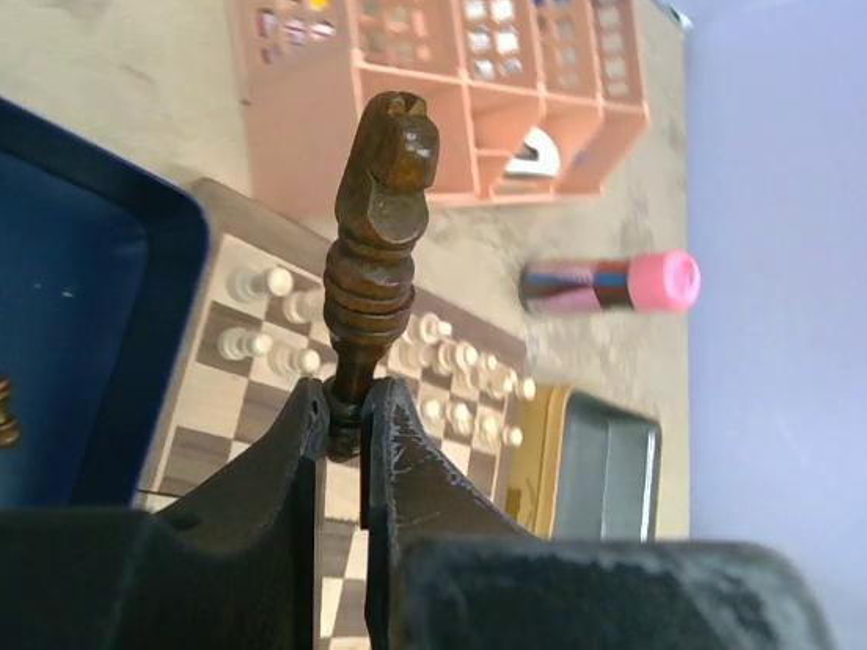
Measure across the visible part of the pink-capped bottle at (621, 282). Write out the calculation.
Physical size ≈ 13.3 cm
Edge pixels: (520, 284), (699, 281)
Size in pixels = √((699 - 520)² + (284 - 281)²) = 179 px
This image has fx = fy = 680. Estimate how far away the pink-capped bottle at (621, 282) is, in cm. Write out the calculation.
Depth = focal length · physical size / size in pixels = 680 · 13.3 / 179 = 50.5 cm
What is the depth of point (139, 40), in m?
0.32
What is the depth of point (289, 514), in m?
0.08
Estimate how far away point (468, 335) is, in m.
0.46
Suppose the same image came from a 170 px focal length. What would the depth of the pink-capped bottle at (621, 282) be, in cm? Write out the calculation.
Depth = focal length · physical size / size in pixels = 170 · 13.3 / 179 = 12.6 cm
